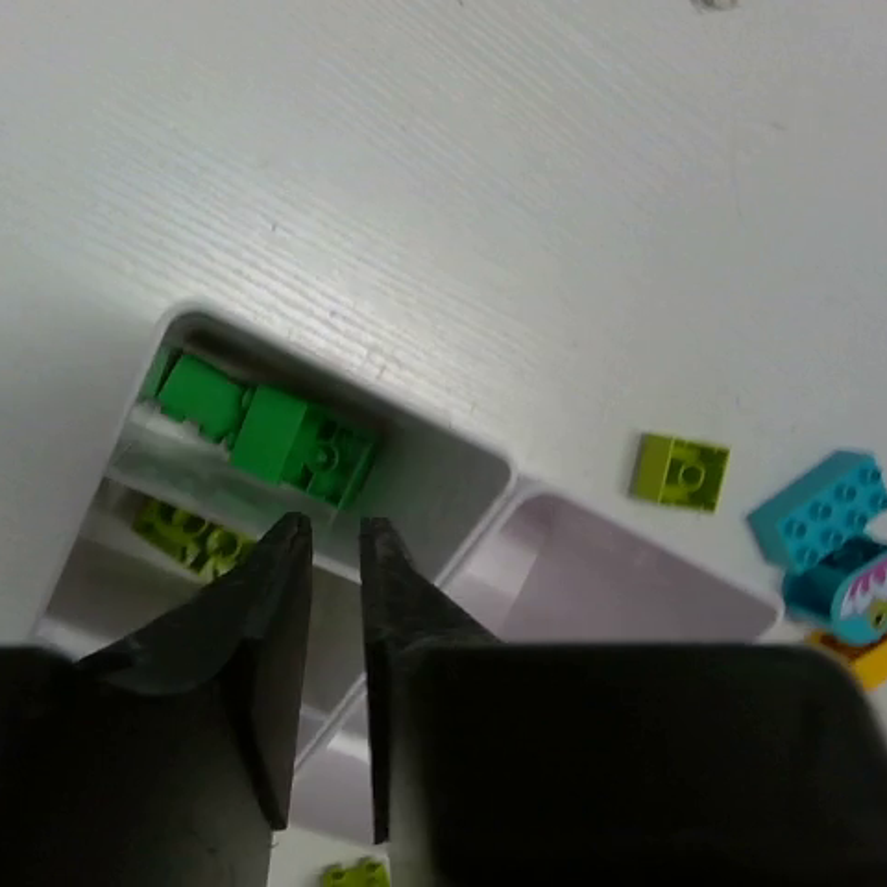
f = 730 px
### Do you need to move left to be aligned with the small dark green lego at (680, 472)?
no

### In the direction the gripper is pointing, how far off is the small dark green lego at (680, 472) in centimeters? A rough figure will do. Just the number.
12

